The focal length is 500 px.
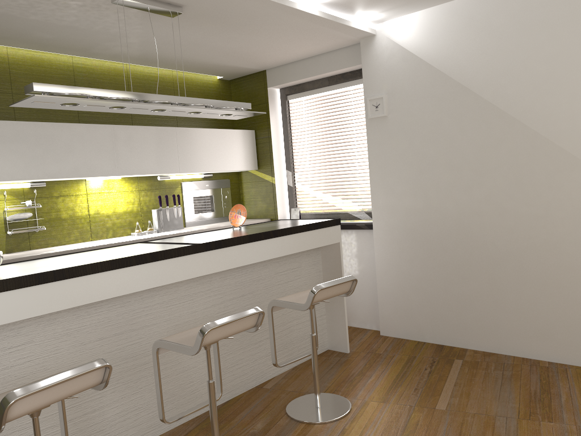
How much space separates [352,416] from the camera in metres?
3.09

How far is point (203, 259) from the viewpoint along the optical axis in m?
3.06

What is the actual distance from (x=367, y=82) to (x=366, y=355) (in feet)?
7.70

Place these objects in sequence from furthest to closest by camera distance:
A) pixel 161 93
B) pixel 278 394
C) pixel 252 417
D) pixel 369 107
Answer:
1. pixel 161 93
2. pixel 369 107
3. pixel 278 394
4. pixel 252 417

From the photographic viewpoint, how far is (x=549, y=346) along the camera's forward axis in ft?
12.1

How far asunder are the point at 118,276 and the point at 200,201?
2751 millimetres

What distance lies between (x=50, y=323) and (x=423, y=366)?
2.61 m

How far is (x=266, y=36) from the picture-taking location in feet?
13.6

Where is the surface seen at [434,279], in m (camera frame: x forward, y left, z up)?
(4.22, -1.21, -0.51)

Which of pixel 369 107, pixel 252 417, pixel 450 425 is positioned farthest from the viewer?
pixel 369 107

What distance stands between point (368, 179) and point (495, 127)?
1.39 meters

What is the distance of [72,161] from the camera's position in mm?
3970

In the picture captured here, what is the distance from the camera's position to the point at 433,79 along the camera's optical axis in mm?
4044

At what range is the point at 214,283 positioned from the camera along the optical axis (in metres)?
3.39

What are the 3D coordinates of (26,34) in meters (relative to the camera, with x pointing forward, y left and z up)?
(3.62, 1.90, 1.32)

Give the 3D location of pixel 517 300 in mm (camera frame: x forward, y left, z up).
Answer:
(3796, -1714, -623)

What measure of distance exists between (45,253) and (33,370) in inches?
55.1

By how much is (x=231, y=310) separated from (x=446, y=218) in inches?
74.4

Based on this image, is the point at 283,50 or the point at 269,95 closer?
the point at 283,50

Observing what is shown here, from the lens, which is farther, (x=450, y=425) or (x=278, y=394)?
(x=278, y=394)

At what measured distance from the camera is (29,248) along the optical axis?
4.03 m

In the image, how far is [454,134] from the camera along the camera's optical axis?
3.98 m

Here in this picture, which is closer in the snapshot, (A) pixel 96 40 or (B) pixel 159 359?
(B) pixel 159 359
